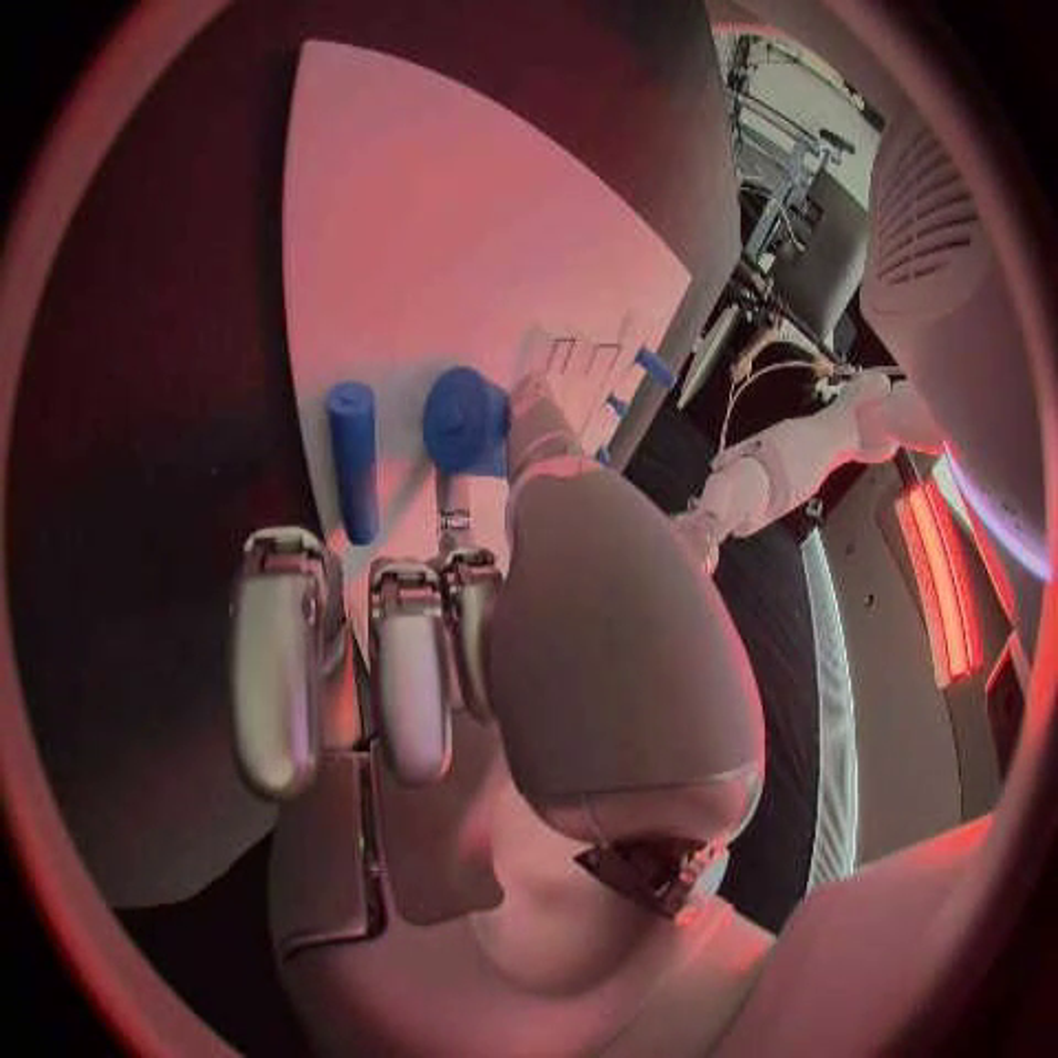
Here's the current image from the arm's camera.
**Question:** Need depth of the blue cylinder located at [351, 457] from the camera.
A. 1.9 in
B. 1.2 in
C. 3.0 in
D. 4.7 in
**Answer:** C

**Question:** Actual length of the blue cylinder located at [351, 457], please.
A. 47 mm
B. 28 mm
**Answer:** A

